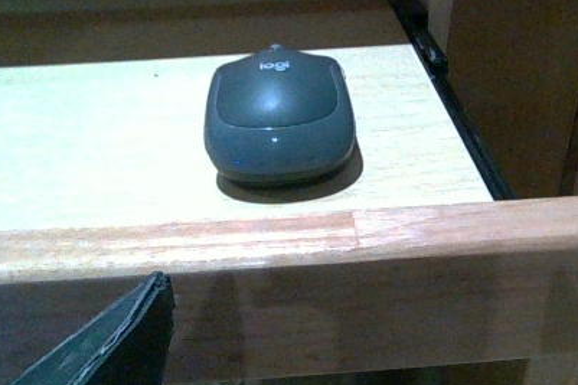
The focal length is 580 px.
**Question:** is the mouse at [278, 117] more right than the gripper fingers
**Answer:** No.

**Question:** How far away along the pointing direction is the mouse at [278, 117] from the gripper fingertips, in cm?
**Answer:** 11.4

